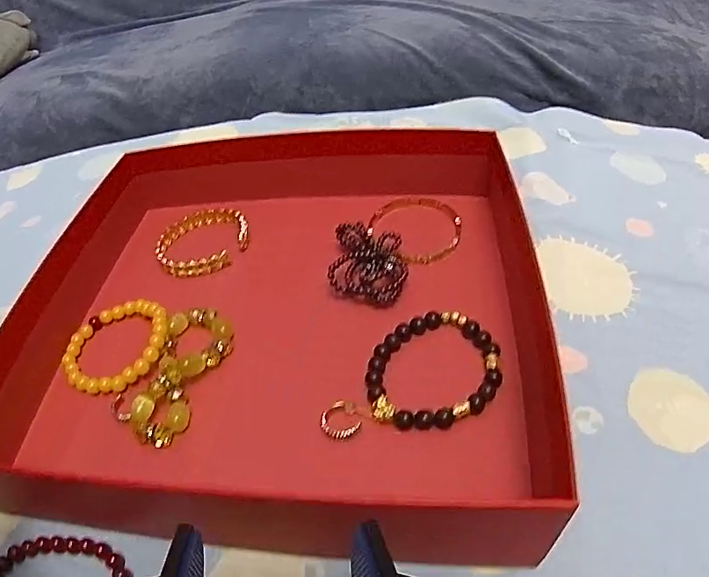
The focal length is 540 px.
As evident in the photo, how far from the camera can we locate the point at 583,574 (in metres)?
0.164

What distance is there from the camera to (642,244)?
30.2cm

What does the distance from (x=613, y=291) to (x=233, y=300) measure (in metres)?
0.204

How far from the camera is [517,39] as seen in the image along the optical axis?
0.803 metres

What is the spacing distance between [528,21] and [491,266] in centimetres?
74.8

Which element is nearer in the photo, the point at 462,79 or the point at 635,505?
the point at 635,505

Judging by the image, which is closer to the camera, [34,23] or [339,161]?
[339,161]

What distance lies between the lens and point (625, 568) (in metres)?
0.163

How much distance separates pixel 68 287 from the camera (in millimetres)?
273

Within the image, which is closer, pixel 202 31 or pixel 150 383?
pixel 150 383

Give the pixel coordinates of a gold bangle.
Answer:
[204, 243]

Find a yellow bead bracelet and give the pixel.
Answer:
[112, 348]

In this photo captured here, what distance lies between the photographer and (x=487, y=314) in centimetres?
26.3

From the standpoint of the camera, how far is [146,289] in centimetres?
29.9

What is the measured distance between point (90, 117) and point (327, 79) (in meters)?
0.407

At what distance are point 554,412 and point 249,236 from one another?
0.216 m

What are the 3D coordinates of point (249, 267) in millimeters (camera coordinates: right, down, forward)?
(-59, -12, 304)

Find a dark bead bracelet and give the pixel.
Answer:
(437, 370)

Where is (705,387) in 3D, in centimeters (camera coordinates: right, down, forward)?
(17.2, 3.6, 22.1)

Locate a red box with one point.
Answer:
(256,511)

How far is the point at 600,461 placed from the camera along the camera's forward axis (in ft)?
0.651
